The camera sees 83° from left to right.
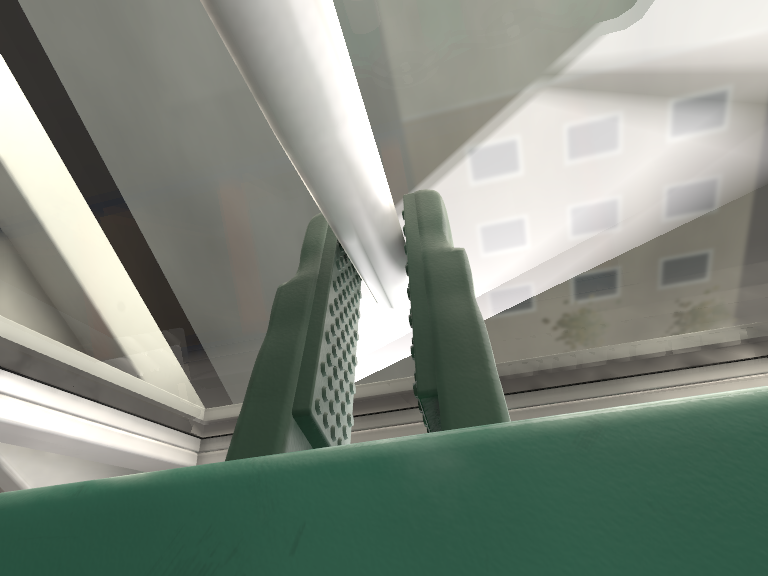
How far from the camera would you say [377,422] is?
20.81 inches

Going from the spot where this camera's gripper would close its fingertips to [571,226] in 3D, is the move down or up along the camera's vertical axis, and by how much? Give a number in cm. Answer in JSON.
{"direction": "up", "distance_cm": 27.9}

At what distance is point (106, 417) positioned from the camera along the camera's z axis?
43.1 cm

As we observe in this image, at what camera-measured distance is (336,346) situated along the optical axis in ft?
0.300

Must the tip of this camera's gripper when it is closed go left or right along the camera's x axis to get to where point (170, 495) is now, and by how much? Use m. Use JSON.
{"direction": "left", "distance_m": 0.024}

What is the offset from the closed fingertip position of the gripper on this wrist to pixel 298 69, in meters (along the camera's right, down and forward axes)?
(-0.012, -0.005, -0.081)

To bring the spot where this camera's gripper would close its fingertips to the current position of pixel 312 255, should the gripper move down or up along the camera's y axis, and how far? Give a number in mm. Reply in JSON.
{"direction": "down", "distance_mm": 18}

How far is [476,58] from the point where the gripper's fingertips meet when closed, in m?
1.975

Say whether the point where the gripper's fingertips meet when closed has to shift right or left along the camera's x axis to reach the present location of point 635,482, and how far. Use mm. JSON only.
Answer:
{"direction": "right", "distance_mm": 24}

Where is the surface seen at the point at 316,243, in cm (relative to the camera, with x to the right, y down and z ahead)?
(-1.7, -1.1, 11.3)

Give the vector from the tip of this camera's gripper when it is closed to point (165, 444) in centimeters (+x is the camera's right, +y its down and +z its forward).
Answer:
(-25.2, 20.8, 36.1)

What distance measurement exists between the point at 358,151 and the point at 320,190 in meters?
0.011

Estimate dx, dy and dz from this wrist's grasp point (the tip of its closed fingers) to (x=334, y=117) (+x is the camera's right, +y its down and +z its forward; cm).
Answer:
(-0.7, -0.1, -7.3)

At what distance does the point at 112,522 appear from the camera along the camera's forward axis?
50 millimetres

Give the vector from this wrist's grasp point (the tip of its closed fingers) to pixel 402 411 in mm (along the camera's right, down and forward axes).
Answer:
(23, 176, 384)

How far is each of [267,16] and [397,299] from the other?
0.085 m

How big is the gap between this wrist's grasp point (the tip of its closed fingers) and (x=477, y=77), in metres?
1.978

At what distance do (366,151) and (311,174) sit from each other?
11 mm

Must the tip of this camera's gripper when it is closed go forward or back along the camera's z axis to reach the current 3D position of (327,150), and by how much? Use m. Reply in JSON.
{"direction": "back", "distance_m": 0.068}

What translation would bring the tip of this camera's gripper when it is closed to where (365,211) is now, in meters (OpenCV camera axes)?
(-0.003, 0.010, -0.051)
